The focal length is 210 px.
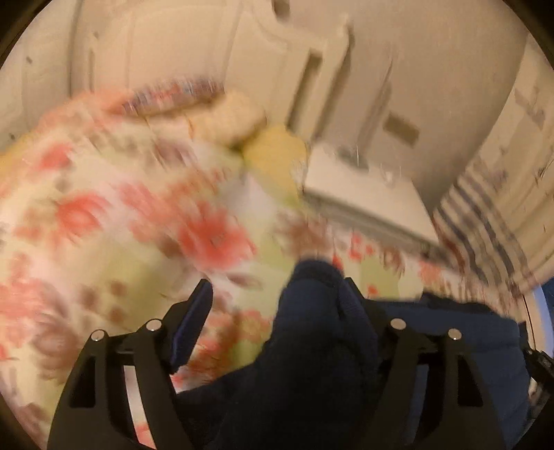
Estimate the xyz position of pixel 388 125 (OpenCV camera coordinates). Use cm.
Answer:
(47.4, -43.3, 73.5)

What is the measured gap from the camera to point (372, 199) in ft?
2.062

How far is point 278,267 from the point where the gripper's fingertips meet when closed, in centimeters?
6.3

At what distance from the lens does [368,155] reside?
843 mm

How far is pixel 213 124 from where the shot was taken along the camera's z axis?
1.841 feet

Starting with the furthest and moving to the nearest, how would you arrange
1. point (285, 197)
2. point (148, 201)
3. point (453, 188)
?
point (453, 188), point (285, 197), point (148, 201)

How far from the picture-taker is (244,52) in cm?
62.8

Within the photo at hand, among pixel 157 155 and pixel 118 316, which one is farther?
pixel 157 155

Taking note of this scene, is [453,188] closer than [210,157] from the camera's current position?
No

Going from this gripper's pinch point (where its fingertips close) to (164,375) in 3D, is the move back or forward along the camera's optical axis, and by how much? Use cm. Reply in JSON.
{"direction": "back", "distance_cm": 8.5}

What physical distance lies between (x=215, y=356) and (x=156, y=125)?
612mm

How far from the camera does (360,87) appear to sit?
663 millimetres

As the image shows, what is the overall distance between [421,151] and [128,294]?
1065 millimetres

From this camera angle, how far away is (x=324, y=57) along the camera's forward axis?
0.577 m

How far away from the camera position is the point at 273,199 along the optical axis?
0.842 feet

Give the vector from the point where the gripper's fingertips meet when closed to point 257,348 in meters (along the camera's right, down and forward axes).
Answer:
(-0.013, 0.052, 0.008)

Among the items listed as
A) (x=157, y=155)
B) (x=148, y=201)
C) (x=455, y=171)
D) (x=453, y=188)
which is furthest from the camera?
(x=455, y=171)

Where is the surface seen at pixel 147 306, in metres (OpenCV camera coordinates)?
(-0.091, 0.055, 0.125)

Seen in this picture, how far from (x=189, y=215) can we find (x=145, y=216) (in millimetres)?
42

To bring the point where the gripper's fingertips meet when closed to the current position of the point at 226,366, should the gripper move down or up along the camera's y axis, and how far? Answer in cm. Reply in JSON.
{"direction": "down", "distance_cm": 6.0}

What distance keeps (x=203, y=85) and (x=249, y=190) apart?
0.597 meters

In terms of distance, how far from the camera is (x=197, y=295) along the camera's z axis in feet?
0.309

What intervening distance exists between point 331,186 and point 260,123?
0.379 meters

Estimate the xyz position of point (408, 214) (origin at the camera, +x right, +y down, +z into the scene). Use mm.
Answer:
(454, -50, 635)

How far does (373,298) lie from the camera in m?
0.192

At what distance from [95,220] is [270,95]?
82.2cm

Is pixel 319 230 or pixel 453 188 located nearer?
pixel 319 230
